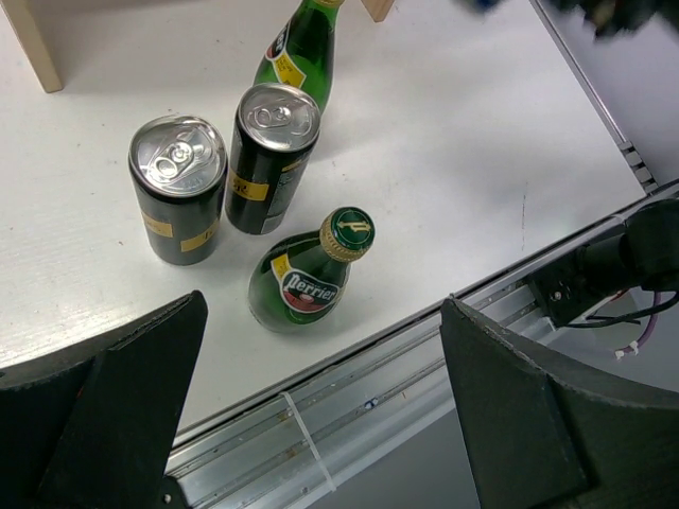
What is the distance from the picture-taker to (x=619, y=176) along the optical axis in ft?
1.993

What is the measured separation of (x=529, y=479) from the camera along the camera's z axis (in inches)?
3.20

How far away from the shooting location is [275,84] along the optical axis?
280 mm

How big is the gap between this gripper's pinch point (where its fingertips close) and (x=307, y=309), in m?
0.137

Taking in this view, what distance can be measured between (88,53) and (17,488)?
17.38 inches

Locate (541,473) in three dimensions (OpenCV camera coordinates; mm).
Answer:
(38, 40, 77)

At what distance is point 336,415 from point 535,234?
33.4cm

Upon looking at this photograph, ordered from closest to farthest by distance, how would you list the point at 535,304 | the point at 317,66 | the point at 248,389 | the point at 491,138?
1. the point at 317,66
2. the point at 248,389
3. the point at 535,304
4. the point at 491,138

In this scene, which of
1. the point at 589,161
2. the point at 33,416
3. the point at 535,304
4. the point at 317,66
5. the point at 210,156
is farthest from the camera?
the point at 589,161

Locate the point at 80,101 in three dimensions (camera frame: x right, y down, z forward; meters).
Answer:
(-0.236, -0.143, 0.377)

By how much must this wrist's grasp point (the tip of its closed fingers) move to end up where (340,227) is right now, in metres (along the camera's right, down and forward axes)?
(0.007, -0.033, 0.069)

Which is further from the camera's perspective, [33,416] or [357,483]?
[357,483]

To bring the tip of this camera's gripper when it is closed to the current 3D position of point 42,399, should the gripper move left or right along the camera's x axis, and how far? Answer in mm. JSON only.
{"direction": "left", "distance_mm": 44}

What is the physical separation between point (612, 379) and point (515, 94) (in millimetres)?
598

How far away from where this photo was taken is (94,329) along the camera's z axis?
32.7cm

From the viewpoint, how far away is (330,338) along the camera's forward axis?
0.389m

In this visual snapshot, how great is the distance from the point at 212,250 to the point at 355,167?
0.599 ft

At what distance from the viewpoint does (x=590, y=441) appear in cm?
6.2

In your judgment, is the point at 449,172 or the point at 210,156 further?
the point at 449,172

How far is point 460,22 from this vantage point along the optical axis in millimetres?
591

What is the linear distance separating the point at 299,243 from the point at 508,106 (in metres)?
0.449

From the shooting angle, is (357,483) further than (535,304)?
No

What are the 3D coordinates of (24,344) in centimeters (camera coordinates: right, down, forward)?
(-23.6, 6.5, 30.9)

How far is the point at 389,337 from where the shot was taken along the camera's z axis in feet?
1.346

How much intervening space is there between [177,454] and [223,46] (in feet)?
1.320

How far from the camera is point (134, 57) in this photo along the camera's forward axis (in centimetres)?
40.7

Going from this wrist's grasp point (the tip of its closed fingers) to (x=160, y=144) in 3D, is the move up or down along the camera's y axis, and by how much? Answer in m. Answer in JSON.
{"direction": "up", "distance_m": 0.084}
